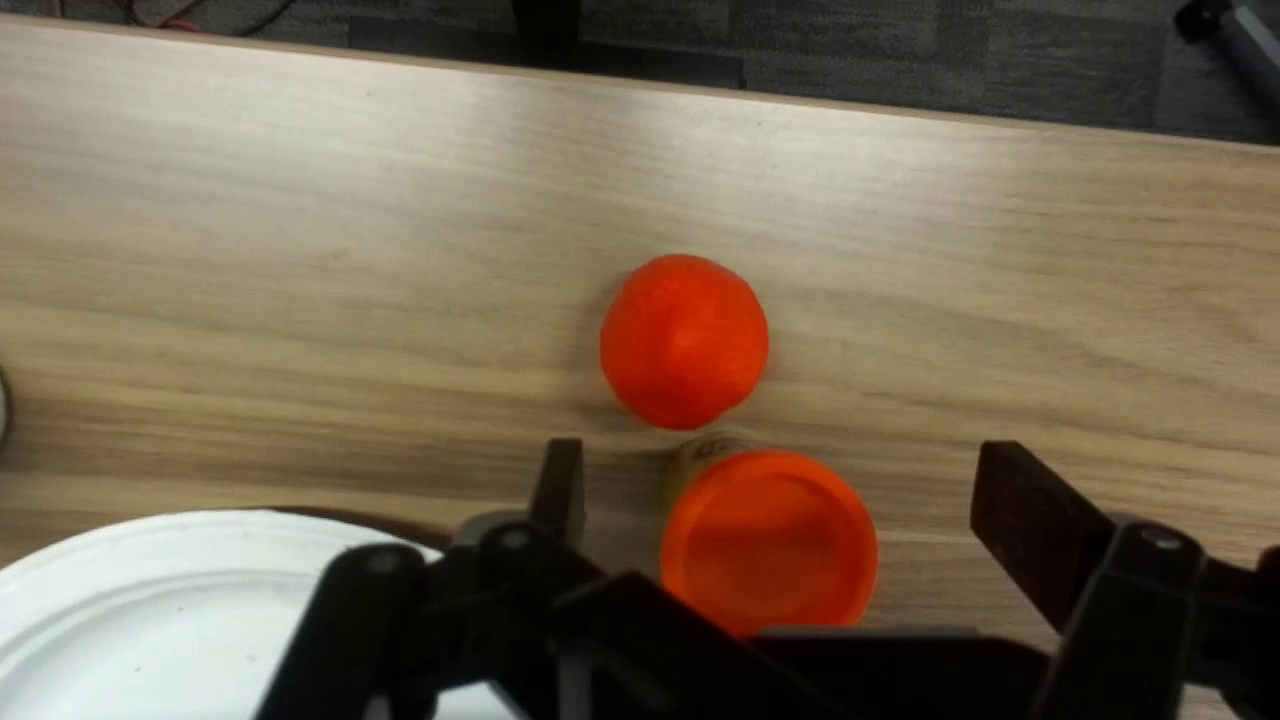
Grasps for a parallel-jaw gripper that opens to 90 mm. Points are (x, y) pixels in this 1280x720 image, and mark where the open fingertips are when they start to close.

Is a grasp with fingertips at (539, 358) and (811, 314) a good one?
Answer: Yes

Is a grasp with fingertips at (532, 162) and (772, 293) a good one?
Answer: No

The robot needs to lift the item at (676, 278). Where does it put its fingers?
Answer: [[585, 282], [765, 393]]

